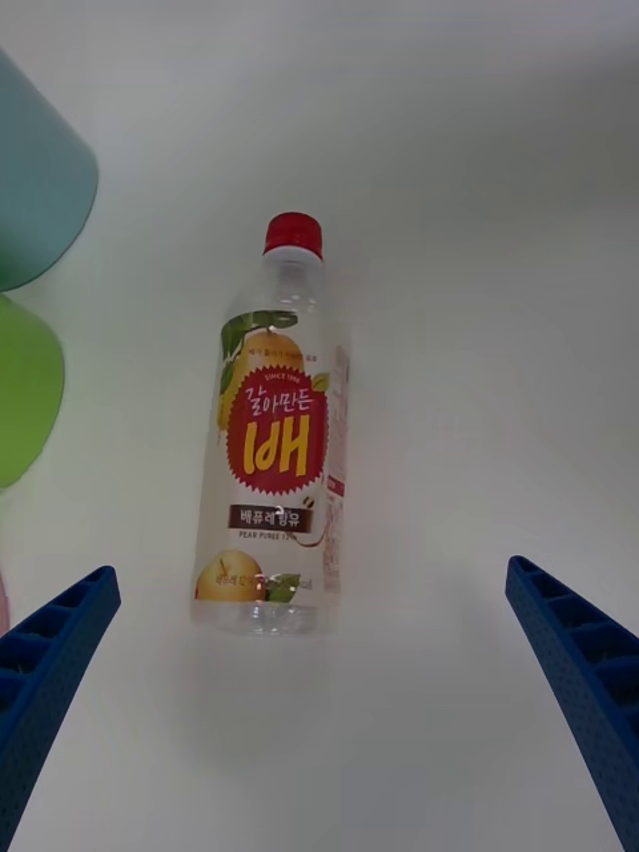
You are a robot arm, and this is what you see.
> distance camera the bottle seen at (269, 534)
21.8 centimetres.
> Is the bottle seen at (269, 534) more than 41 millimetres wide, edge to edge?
Yep.
